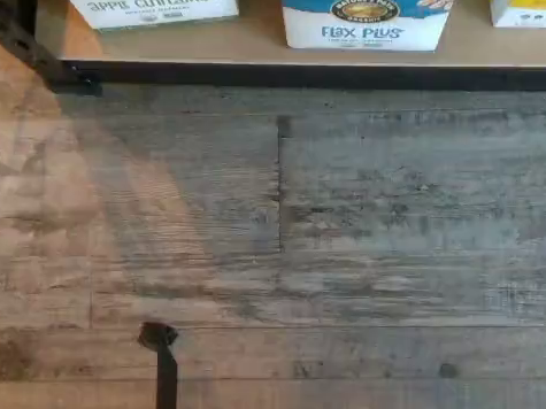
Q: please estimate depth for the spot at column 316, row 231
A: Close to 25.6 in.
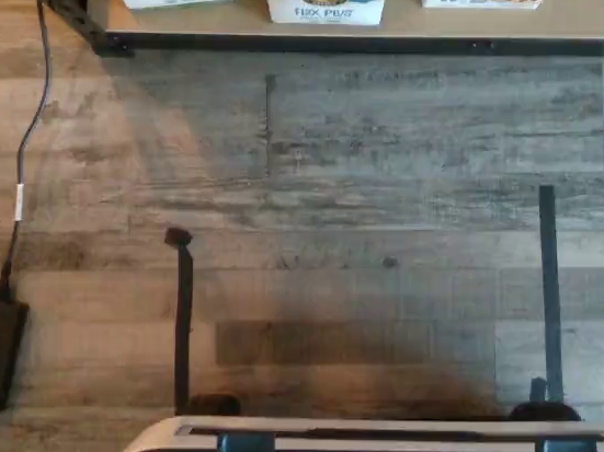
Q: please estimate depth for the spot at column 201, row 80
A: Close to 33.5 in.
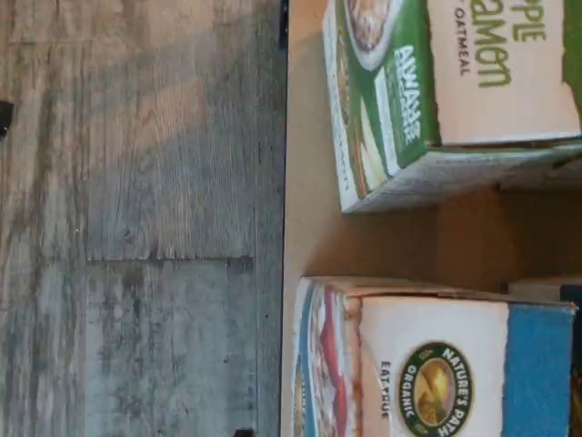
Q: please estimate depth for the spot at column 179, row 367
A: Close to 16.8 in.
